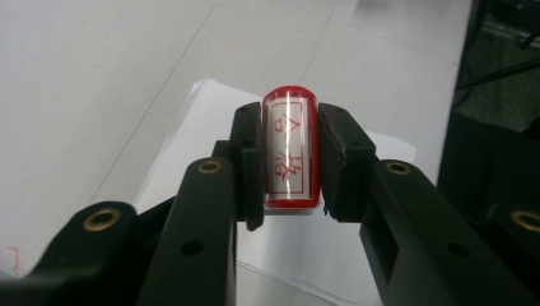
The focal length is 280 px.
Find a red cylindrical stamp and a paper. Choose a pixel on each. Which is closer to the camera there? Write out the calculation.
Red cylindrical stamp: pixel (289, 153), depth: about 10.3 cm
Paper: pixel (355, 249), depth: about 16.5 cm
Compare the depths: 10.3 < 16.5
Answer: red cylindrical stamp
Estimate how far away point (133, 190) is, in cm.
17.5
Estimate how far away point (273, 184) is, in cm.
10.2
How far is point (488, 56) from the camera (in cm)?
97.9
